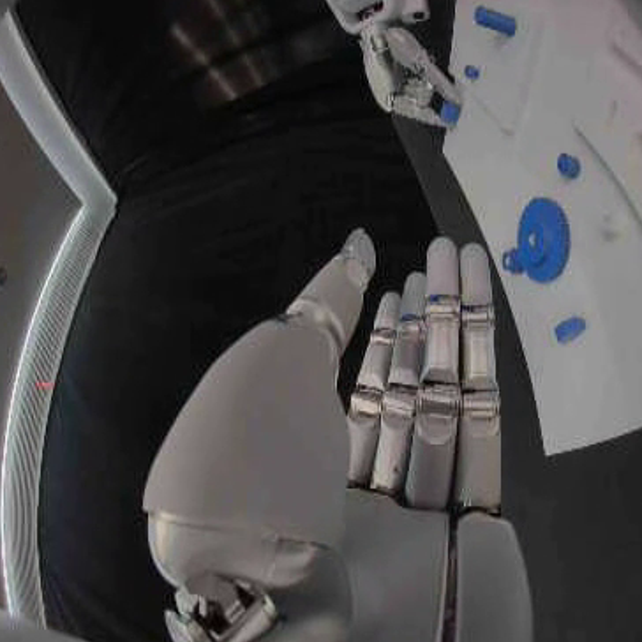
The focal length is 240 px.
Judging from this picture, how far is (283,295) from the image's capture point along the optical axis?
0.715 m

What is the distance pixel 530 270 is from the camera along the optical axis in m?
0.171

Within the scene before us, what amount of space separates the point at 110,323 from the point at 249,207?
72.6cm

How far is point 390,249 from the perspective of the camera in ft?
2.395

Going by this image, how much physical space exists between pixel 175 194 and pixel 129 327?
63.0 cm

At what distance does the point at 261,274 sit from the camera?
2.499ft

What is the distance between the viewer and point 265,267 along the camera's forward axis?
0.772 meters

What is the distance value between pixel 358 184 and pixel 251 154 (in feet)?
1.972

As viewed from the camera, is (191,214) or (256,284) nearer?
(256,284)

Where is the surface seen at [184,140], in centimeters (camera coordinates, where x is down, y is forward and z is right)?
(-92.0, 121.3, -84.4)

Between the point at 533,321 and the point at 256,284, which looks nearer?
the point at 533,321

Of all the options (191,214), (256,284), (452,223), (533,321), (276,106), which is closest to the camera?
(533,321)

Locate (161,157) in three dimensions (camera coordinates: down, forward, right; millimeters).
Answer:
(-851, 1210, -1004)

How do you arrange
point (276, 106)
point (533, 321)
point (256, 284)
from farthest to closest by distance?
point (276, 106), point (256, 284), point (533, 321)

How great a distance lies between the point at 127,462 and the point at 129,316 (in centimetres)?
47.1

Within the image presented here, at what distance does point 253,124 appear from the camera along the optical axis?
1185 mm

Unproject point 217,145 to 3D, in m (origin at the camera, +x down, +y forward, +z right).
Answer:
(-0.823, 1.191, -0.591)

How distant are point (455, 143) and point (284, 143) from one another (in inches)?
40.17

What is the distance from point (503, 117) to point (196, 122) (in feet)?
5.316

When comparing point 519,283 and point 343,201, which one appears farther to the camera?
point 343,201

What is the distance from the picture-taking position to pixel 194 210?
3.223 ft

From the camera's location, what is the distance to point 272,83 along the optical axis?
3.517ft

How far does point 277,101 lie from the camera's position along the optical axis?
122.4 centimetres
